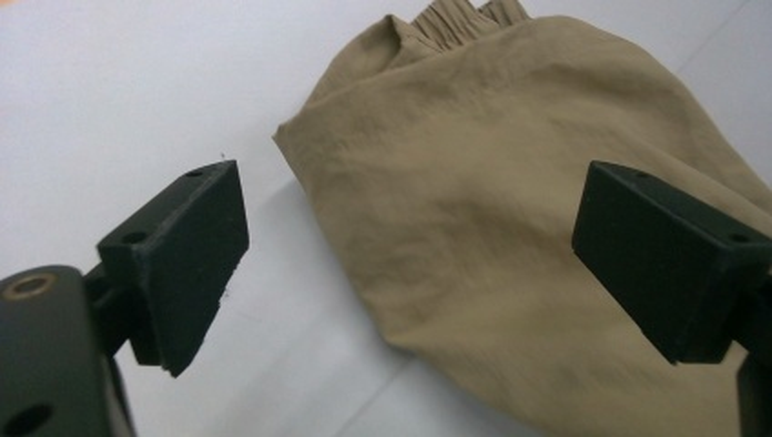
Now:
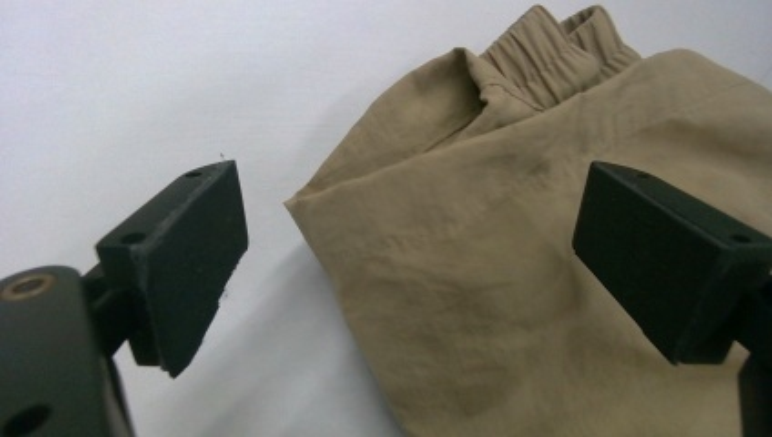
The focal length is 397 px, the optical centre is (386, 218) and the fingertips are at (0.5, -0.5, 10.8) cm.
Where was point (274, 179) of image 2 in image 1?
[267, 134]
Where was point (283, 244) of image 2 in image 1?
[274, 181]
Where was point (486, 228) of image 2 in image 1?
[408, 135]
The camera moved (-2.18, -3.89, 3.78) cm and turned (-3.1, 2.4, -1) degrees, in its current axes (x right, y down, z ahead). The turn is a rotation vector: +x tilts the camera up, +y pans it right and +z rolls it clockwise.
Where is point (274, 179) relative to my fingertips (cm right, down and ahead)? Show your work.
Match in image 1: (267, 134)
Lens distortion: small
Without the rotation = (267, 134) rotated by (3.1, -2.4, 1) degrees = (249, 108)
Disparity in y = 108 − 179 = -71 px
Pixels from centre = 108 − 218 = -110 px
Depth = (focal length × move down − pixels from centre × move ahead) / disparity = (397 × (-3.89) − (-110) × 3.78) / (-71) = (-1544.33 − (-415.8)) / (-71) = -1128.53 / (-71) = 15.9 cm
Right of the camera = (x − centre x) × depth / focal length = (274 − 386) × 15.9 / 397 = -4.5 cm
Down from the camera = (y − centre y) × depth / focal length = (179 − 218) × 15.9 / 397 = -1.6 cm
From the fingertips = (right, down, depth) − fingertips = (-4.5, -1.6, 15.9) − (0.5, -0.5, 10.8) = (-5.0, -1.1, 5.1) cm
Between the fingers? no
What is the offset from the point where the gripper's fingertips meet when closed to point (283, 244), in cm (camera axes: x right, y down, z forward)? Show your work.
Match in image 1: (274, 181)
Lens distortion: small
Without the rotation = (274, 181) rotated by (3.1, -2.4, 1) degrees = (256, 156)
Disparity in y = 156 − 244 = -88 px
Pixels from centre = 156 − 218 = -62 px
Depth = (focal length × move down − pixels from centre × move ahead) / disparity = (397 × (-3.89) − (-62) × 3.78) / (-88) = (-1544.33 − (-234.36)) / (-88) = -1309.97 / (-88) = 14.9 cm
Right of the camera = (x − centre x) × depth / focal length = (283 − 386) × 14.9 / 397 = -3.9 cm
Down from the camera = (y − centre y) × depth / focal length = (244 − 218) × 14.9 / 397 = 1.0 cm
From the fingertips = (right, down, depth) − fingertips = (-3.9, 1.0, 14.9) − (0.5, -0.5, 10.8) = (-4.4, 1.5, 4.1) cm
Between the fingers? no
